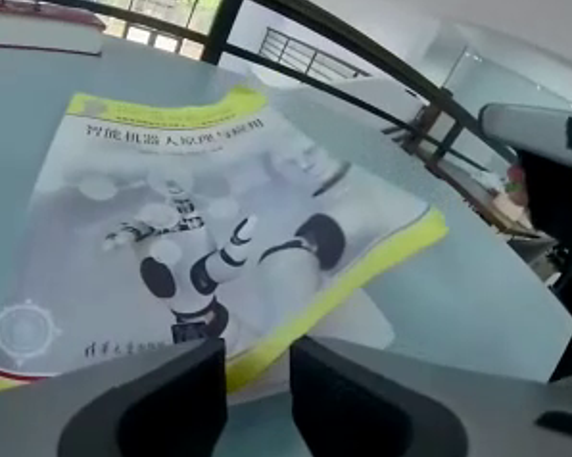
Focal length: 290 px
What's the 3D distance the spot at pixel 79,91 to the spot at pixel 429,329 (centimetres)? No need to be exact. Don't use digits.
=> forty-two centimetres
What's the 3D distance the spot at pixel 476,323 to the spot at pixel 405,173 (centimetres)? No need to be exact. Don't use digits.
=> forty-two centimetres
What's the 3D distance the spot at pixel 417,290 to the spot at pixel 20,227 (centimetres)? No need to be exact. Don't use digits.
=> thirty-one centimetres
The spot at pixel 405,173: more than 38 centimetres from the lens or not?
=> yes
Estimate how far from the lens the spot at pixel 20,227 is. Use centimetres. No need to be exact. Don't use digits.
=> twelve centimetres
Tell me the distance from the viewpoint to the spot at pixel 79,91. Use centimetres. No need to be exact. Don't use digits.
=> twenty-five centimetres
